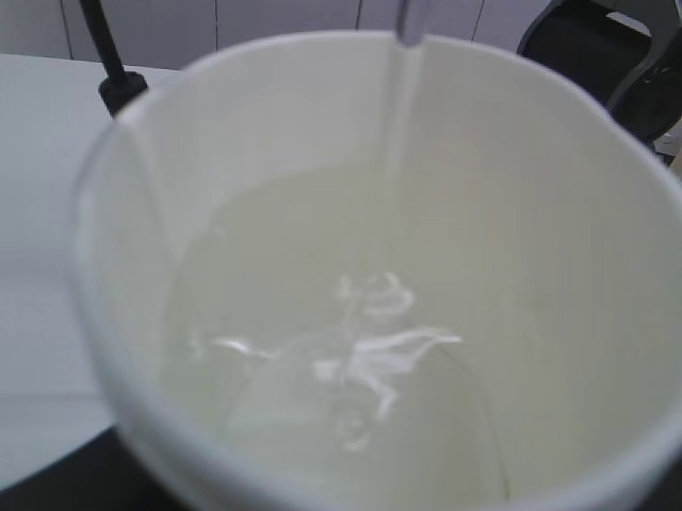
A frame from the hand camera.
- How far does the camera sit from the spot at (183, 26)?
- 122.0cm or so.
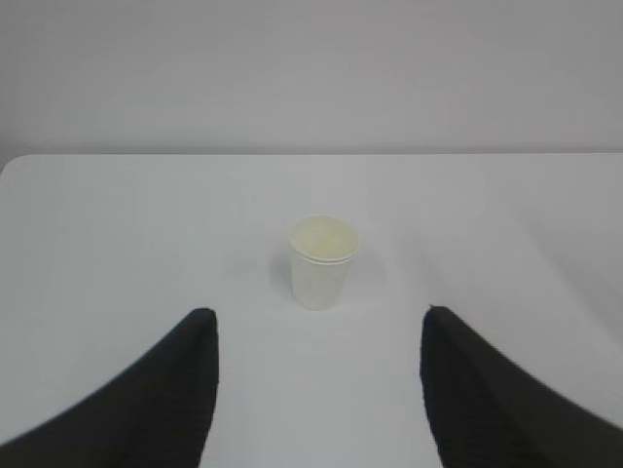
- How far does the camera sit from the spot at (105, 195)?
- 64.4cm or so.
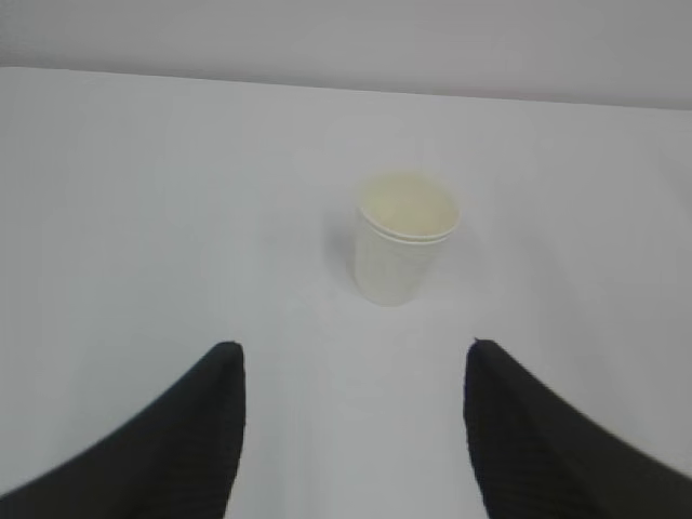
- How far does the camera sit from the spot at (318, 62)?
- 61.9cm or so.
